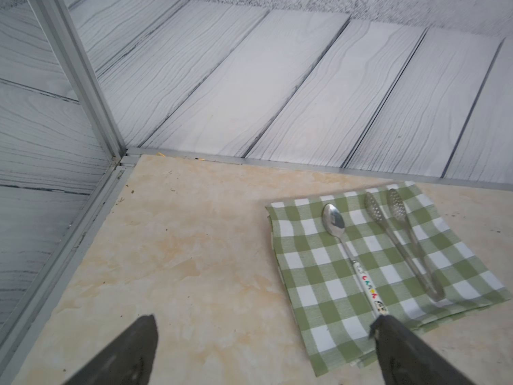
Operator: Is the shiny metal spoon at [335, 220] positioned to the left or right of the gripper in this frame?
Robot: right
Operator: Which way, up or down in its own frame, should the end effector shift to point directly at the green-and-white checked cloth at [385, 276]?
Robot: down
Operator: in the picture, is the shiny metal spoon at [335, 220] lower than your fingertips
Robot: no
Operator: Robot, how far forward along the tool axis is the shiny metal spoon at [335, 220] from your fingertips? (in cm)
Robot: 25.5
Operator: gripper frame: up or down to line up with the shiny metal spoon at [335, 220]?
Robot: down
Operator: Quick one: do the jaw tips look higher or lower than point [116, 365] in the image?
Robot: higher
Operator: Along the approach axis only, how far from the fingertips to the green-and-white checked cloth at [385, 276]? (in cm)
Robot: 18.5
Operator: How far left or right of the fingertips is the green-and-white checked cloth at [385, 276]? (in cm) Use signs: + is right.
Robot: +18.4
